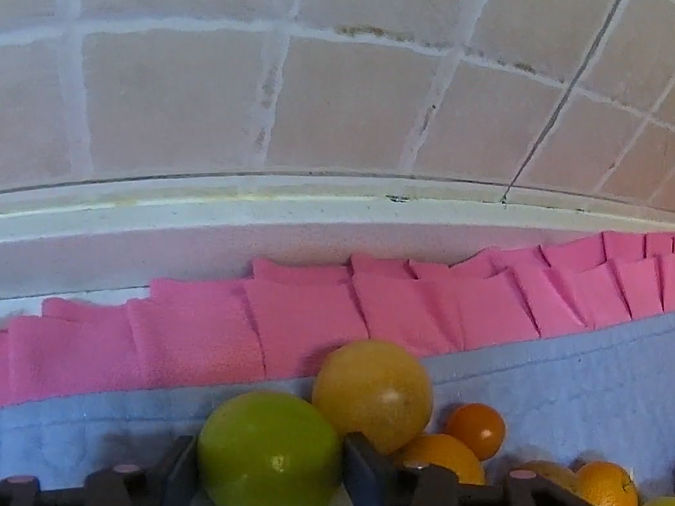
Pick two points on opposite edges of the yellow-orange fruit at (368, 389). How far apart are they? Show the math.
Physical span ≈ 4.5 cm
Edges: (320, 366), (430, 419)
Span in pixels = √((430 - 320)² + (419 - 366)²) = 122 px
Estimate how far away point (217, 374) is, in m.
0.18
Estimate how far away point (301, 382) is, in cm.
19.0
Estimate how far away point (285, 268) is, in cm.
23.0
